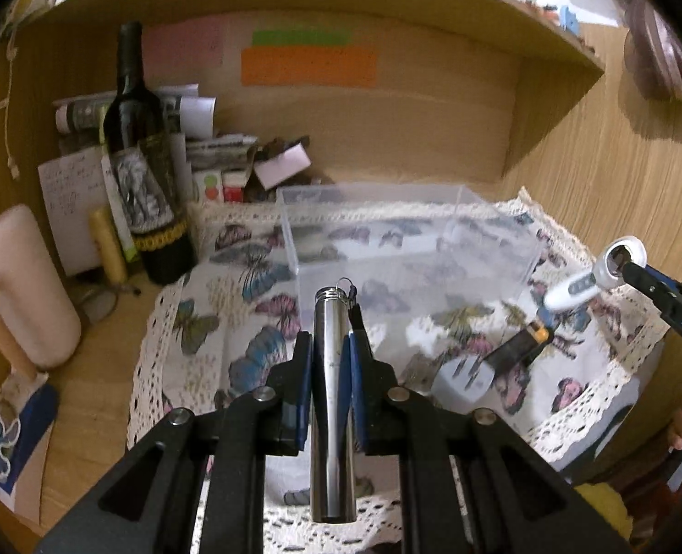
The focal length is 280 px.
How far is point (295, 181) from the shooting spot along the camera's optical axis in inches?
15.29

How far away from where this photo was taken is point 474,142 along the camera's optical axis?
461 millimetres

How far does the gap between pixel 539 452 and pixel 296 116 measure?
0.49 meters

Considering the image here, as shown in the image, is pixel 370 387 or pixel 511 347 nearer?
pixel 370 387

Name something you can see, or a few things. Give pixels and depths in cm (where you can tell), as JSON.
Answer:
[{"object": "metal cylinder", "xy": [332, 385], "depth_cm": 9.7}, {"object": "black-and-orange lighter", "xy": [520, 344], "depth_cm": 19.9}, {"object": "clear box", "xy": [405, 244]}, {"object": "white plug adapter", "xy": [461, 380], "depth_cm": 16.9}, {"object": "butterfly cloth", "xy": [250, 320], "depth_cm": 23.5}]

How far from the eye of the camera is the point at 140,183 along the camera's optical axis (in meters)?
0.20

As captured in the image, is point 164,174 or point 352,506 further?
point 164,174

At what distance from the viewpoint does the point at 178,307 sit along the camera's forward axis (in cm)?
24.0

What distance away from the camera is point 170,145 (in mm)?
236

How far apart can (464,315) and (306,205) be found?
21.9cm

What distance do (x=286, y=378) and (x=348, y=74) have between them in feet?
1.42

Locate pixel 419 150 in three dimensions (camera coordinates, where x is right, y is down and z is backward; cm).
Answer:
(14.2, -22.5, -45.4)

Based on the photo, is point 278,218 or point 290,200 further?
point 278,218

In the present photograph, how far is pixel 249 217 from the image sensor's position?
0.34m

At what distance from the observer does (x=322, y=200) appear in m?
0.33

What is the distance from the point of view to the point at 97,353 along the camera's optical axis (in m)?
0.19

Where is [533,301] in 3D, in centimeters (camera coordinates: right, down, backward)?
(23.0, 3.1, -27.9)

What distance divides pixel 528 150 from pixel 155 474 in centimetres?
63.8
